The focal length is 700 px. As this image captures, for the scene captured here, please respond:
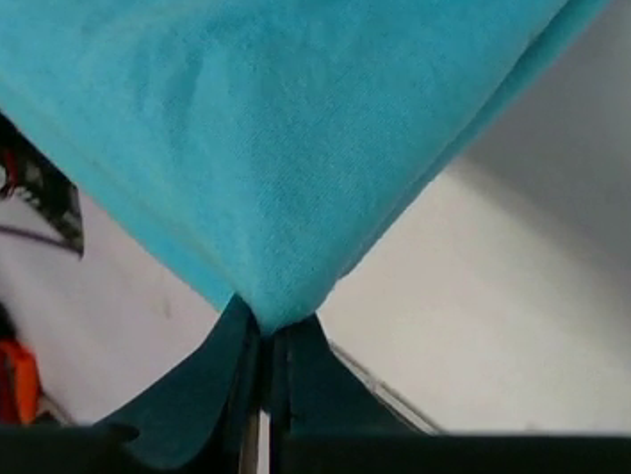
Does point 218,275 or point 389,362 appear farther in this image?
point 389,362

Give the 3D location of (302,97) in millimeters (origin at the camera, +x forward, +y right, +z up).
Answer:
(134, -3, 27)

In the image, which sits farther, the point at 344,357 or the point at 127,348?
the point at 127,348

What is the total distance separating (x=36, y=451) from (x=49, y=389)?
2.936ft

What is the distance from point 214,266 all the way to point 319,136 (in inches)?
1.22

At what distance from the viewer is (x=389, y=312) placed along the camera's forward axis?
33.1 centimetres

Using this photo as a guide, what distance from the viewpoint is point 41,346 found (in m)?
0.782

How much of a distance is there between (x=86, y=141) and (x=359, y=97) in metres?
0.057

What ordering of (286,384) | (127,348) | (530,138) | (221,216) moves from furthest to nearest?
(127,348)
(530,138)
(221,216)
(286,384)

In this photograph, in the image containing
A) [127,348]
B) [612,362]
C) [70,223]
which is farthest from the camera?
[127,348]

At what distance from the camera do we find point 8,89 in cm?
15.6

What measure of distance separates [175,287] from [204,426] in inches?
15.68

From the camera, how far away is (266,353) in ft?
0.359

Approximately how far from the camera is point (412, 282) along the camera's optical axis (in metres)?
0.309

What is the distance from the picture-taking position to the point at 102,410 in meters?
0.735

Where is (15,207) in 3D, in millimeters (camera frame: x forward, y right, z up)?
(607, -264, 26)

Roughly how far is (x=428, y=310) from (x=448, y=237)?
0.144 feet

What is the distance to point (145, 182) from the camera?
137 mm

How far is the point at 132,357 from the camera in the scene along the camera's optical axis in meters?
0.591

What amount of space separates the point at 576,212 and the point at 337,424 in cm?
18.3

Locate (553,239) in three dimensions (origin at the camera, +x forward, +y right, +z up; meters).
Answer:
(0.249, 0.085, -0.001)

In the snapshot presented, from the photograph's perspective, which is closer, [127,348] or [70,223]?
[70,223]

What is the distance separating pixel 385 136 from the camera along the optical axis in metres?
0.132
